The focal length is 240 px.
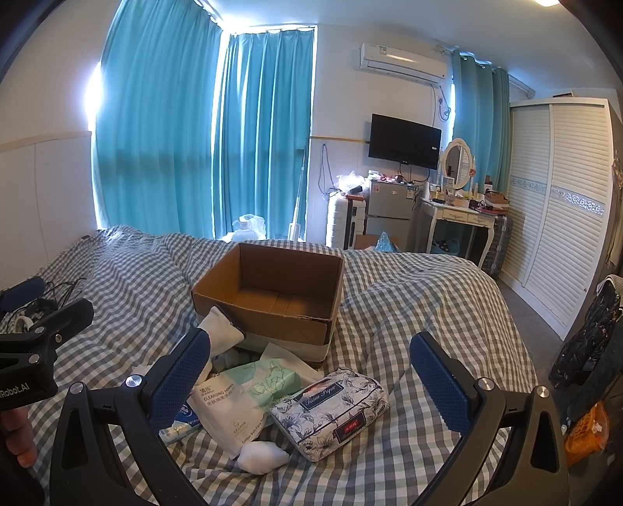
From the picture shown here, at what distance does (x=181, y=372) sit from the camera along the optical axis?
7.6 cm

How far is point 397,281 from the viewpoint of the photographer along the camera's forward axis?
54.5 centimetres

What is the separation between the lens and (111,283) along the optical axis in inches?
15.65

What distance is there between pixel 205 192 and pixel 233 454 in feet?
7.220

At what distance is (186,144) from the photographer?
1.522m

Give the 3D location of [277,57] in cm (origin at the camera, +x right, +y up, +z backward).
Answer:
(-33.1, 203.5, -173.5)

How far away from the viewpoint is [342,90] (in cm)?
183.5

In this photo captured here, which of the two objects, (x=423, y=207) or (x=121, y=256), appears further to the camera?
(x=423, y=207)

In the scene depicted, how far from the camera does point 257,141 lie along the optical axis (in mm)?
2120

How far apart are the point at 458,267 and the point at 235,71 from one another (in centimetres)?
260.3

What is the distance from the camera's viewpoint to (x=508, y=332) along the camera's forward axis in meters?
0.357

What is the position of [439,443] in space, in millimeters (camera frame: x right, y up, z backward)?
(126, -178, -159)

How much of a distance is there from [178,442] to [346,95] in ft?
8.155

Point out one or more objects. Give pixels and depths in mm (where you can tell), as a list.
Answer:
- small white ball (261, 455): 188 mm
- dressing table (460, 218): 1847 mm
- cleansing towel pack (234, 401): 246 mm
- dark bag (588, 335)
- small fridge (389, 210): 1928 mm
- white wardrobe (557, 202)

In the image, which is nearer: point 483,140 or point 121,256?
point 121,256

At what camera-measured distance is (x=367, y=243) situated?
6.475 ft

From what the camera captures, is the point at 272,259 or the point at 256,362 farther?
the point at 272,259

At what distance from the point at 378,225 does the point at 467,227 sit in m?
1.127
